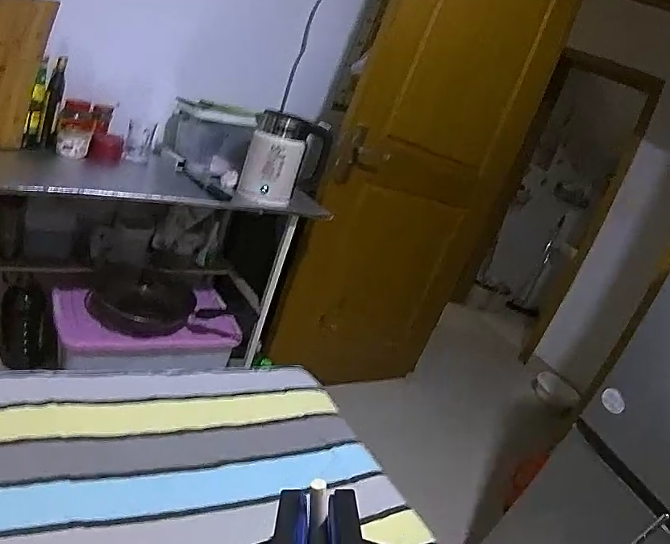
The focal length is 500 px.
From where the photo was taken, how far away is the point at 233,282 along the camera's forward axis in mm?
1613

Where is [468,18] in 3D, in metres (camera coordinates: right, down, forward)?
(0.427, -0.845, 1.427)

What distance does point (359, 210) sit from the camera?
158.5cm

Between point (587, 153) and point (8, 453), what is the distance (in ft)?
13.089

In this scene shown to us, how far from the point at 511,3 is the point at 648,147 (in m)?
1.525

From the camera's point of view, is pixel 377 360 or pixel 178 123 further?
pixel 377 360

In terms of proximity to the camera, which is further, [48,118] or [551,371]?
[551,371]

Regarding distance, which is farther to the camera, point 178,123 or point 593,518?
point 178,123

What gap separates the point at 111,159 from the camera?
1.280 meters

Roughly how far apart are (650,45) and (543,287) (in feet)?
7.022

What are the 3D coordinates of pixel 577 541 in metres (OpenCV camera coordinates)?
(0.591, 0.609, 0.945)

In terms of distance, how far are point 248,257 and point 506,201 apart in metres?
2.348

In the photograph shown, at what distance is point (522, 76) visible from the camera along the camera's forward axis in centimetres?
167.9

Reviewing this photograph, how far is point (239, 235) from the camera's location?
5.439ft

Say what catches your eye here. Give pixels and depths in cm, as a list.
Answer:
- yellow door (440, 135): 161.6 cm
- kettle (275, 164): 123.6 cm
- striped tablecloth (5, 514): 29.7 cm

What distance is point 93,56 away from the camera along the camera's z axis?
1.235 meters

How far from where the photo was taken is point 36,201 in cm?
121.7

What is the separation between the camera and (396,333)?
2022 millimetres
